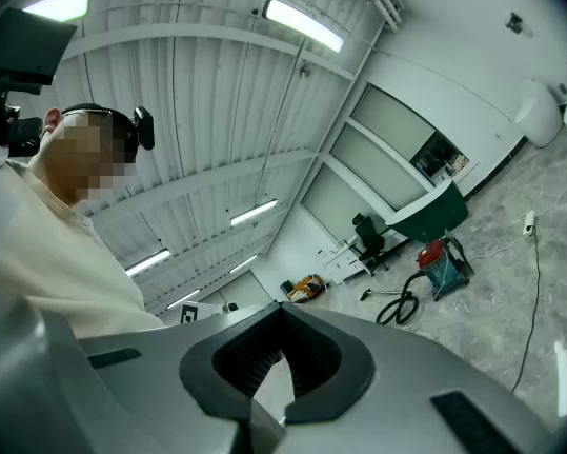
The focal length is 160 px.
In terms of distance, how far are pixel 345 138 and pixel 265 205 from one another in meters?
2.254

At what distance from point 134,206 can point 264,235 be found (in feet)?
15.077

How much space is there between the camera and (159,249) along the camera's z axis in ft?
8.212

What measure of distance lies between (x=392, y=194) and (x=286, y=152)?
228.2cm

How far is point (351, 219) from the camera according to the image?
379.6 centimetres

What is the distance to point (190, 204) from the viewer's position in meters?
2.340

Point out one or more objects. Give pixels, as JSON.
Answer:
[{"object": "vacuum cleaner", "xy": [441, 263]}]

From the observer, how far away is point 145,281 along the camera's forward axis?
2.608 metres

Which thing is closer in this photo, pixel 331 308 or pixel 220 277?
pixel 331 308

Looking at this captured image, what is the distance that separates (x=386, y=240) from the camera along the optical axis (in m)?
3.112

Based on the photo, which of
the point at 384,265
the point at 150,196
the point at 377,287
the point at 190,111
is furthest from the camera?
the point at 384,265

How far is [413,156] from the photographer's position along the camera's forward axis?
2.243 m

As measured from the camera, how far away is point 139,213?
1714 mm

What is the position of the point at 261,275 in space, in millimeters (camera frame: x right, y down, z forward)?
(-864, 1907, 6080)

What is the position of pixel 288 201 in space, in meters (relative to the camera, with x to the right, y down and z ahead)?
(0.160, -0.764, 4.781)

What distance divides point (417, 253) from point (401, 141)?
6.372 ft

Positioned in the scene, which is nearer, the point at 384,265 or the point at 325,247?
the point at 384,265

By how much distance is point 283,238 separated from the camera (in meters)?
6.069
